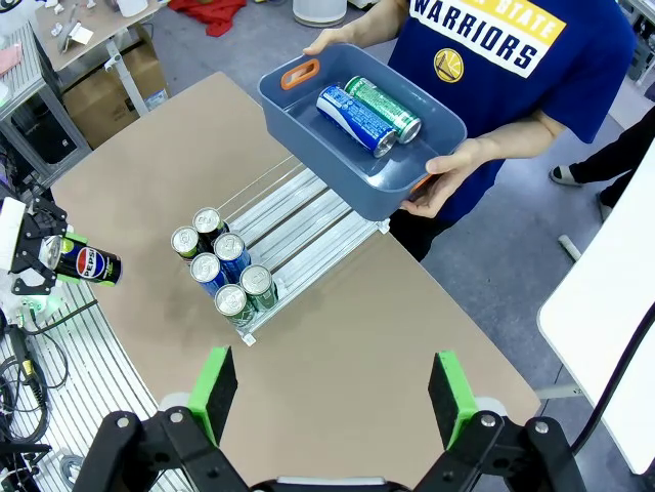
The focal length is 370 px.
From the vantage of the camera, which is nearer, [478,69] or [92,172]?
[478,69]

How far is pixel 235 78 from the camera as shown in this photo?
208.7 cm

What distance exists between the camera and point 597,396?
2.216 ft

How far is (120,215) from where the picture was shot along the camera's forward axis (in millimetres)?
782

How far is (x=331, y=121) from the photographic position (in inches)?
22.74

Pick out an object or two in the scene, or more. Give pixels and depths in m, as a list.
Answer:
- green can (384, 99): 0.538 m
- blue can (350, 119): 0.538 m

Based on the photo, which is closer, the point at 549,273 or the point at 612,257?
the point at 612,257

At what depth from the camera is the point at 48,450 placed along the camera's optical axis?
24.45 inches

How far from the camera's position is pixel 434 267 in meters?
1.72

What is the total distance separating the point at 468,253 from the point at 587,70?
1388mm

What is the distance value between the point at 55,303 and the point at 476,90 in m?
1.11

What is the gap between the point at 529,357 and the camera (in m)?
1.57

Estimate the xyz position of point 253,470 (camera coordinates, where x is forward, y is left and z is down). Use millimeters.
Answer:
(602, 135, 397)

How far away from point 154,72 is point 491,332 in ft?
7.16

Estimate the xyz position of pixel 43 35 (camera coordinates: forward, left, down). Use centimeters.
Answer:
(127.5, 150.3, -117.1)

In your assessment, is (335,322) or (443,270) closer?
(335,322)

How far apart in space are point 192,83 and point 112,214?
5.457 feet

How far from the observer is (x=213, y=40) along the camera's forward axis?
7.341ft
